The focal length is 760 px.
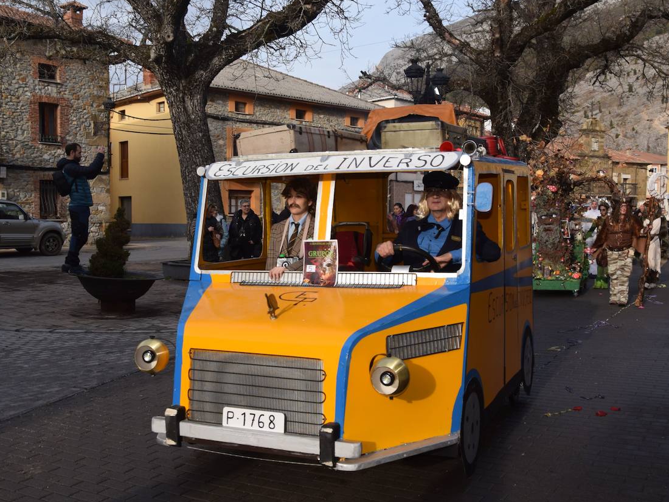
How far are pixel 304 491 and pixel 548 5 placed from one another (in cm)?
2262

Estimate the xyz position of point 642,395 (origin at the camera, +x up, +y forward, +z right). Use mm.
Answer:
(-1353, 7228, 2890)

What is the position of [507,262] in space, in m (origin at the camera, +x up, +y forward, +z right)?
(-0.09, 5.91, 1.33)

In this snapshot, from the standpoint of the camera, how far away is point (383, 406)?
4275 mm

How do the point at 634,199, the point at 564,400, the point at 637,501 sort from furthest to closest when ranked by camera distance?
the point at 634,199, the point at 564,400, the point at 637,501

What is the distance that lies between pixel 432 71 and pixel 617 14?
7005 millimetres

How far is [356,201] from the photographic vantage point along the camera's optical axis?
6.01 metres

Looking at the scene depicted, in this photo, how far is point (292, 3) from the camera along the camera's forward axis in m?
14.2

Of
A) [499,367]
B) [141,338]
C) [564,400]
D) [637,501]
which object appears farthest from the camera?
[141,338]

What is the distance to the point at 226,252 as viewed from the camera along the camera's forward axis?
6032 millimetres

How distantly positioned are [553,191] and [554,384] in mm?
8927

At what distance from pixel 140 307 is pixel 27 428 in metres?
6.89

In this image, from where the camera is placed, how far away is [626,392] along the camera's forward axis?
24.1ft

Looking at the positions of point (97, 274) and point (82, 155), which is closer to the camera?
point (97, 274)

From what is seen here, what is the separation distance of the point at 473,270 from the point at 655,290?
14001 mm

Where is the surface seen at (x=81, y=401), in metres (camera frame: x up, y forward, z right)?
(-1.36, 6.83, -2.28)

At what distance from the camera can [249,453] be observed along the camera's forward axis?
4359mm

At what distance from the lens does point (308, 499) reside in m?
4.61

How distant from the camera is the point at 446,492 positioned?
4714mm

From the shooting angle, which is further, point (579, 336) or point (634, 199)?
point (634, 199)

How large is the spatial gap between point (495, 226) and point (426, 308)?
1446 millimetres

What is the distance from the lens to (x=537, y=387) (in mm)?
7593
